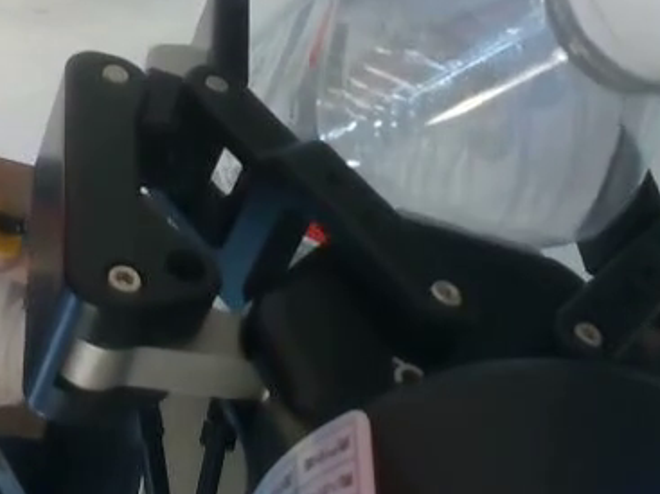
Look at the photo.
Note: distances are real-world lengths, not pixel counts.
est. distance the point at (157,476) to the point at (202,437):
101 mm.
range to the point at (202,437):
1117 mm.
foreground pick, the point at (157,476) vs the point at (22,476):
The point at (157,476).
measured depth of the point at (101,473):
3304 mm.
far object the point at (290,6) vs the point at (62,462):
The point at (62,462).
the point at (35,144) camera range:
523 mm.
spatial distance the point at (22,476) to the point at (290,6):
3490 mm.
